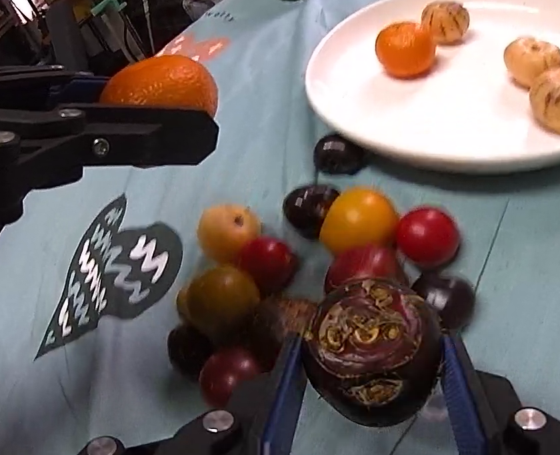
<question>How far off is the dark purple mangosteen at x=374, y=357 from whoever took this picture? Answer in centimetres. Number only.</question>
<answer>10.1</answer>
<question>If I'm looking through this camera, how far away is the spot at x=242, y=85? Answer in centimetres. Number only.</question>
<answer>39.0</answer>
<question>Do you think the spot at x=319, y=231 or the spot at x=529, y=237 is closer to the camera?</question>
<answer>spot at x=529, y=237</answer>
